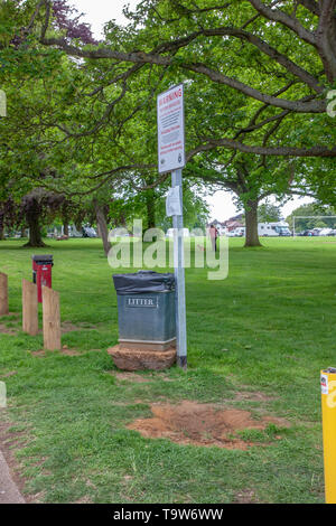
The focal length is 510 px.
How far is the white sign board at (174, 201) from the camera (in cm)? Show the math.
Opposite edges: (171, 187), (174, 216)
True size ≈ 36.0 cm
Size in pixels = √((174 − 171)² + (216 − 187)²) = 29 px
Depth = focal length × true size ÷ size in pixels = 510 × 36.0 ÷ 29 = 633.1 cm
